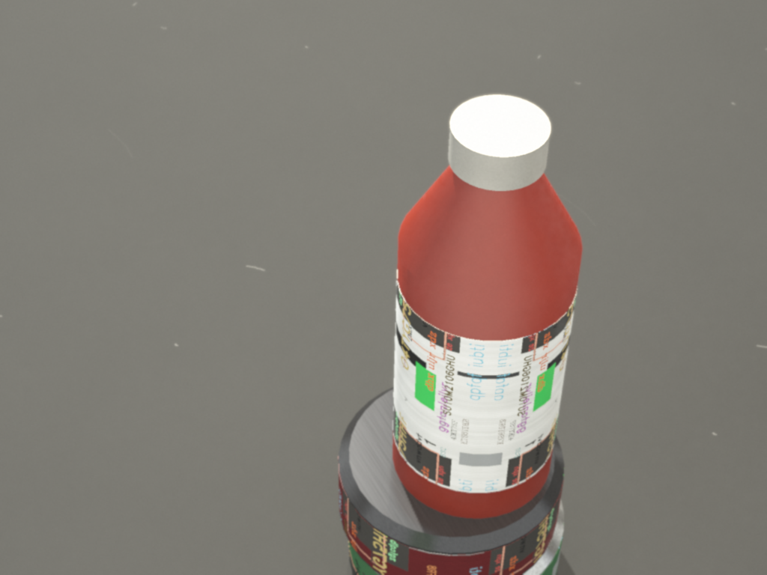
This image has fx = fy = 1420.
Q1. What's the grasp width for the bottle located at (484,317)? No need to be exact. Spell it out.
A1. Six centimetres.

